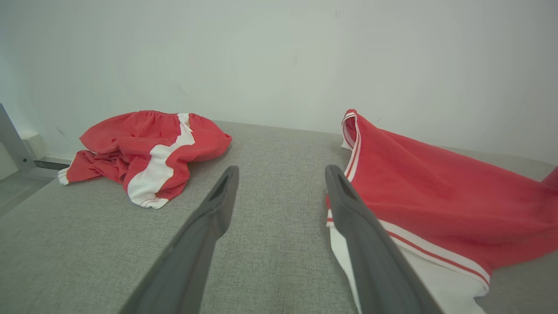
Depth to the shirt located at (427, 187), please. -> 11.0 inches
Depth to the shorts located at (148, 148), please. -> 10.1 inches
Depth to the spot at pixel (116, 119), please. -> 13.7 inches
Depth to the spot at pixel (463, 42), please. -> 20.3 inches
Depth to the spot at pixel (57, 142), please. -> 27.7 inches
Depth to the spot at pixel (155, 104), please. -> 24.8 inches
